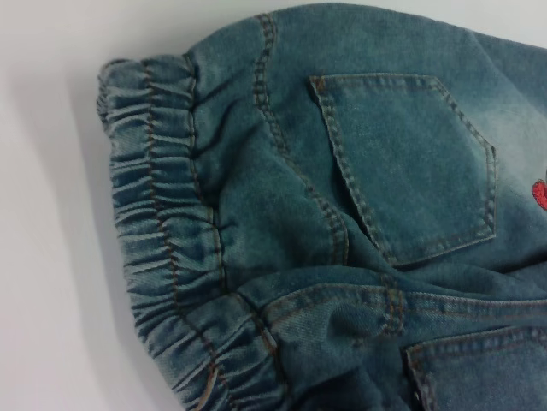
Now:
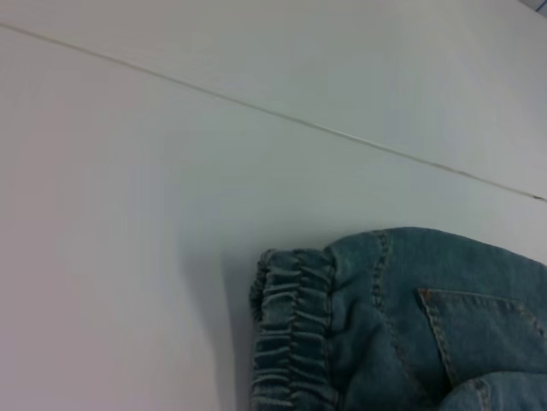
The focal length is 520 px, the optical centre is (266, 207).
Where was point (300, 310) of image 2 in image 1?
[156, 134]
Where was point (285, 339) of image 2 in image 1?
[144, 168]
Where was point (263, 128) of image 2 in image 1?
out of view
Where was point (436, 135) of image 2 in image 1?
out of view
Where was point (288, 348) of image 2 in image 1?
[150, 178]
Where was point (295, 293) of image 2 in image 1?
[147, 115]
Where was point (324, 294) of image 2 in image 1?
[184, 111]
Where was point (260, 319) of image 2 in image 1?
[112, 149]
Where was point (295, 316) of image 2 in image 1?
[151, 141]
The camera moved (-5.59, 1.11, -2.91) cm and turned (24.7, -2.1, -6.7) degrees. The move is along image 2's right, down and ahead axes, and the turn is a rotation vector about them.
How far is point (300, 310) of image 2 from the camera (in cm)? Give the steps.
Match in image 1: (156, 134)
Lens distortion: small
With the camera's turn undone = (156, 134) rotated by (-24.7, 2.1, 6.7) degrees = (169, 350)
Shift in x = 169 − 300 = -131 px
Pixels from centre = 169 − 266 = -97 px
Depth = (focal length × move right − pixels from centre × move ahead) / shift = (520 × (-5.59) − (-97) × (-2.91)) / (-131) = (-2906.8 − 282.27) / (-131) = -3189.07 / (-131) = 24.3 cm
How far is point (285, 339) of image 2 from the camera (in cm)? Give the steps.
Match in image 1: (144, 168)
Lens distortion: small
With the camera's turn undone = (144, 168) rotated by (-24.7, 2.1, 6.7) degrees = (150, 385)
Shift in x = 150 − 285 = -135 px
Pixels from centre = 150 − 266 = -116 px
Depth = (focal length × move right − pixels from centre × move ahead) / shift = (520 × (-5.59) − (-116) × (-2.91)) / (-135) = (-2906.8 − 337.56) / (-135) = -3244.36 / (-135) = 24.0 cm
